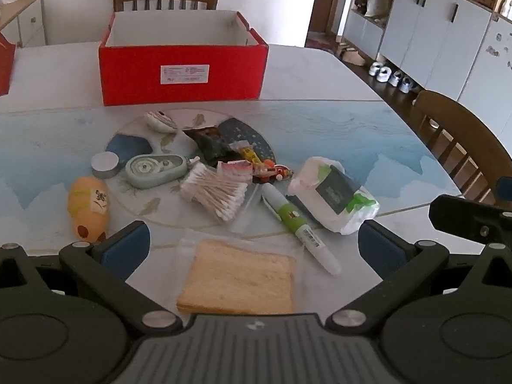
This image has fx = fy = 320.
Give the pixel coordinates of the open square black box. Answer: Open square black box not found
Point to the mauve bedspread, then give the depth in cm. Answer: Mauve bedspread not found
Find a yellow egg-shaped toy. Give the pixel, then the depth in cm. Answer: (88, 206), 29.5 cm
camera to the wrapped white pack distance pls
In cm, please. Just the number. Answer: 37.3
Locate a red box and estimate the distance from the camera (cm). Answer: (182, 74), 51.4 cm
